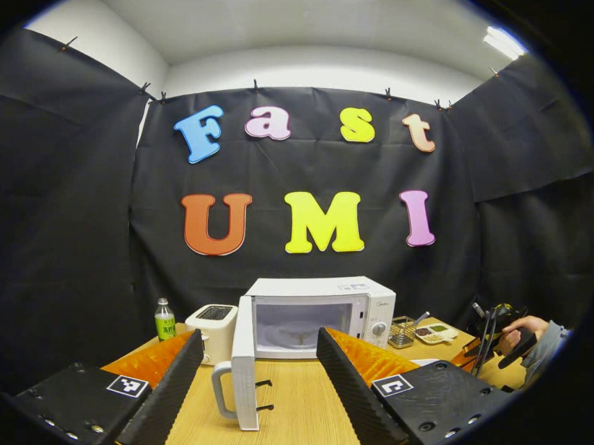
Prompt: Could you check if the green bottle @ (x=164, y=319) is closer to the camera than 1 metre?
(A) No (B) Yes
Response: (B)

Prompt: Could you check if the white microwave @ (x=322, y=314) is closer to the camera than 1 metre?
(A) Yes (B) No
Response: (A)

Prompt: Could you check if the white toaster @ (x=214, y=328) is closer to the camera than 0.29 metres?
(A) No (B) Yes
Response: (A)

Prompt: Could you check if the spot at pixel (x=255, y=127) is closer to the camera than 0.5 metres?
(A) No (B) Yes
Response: (A)

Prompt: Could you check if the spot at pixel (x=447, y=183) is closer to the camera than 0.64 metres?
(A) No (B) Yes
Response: (A)

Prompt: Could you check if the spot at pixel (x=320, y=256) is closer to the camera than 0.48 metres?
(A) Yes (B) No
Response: (B)

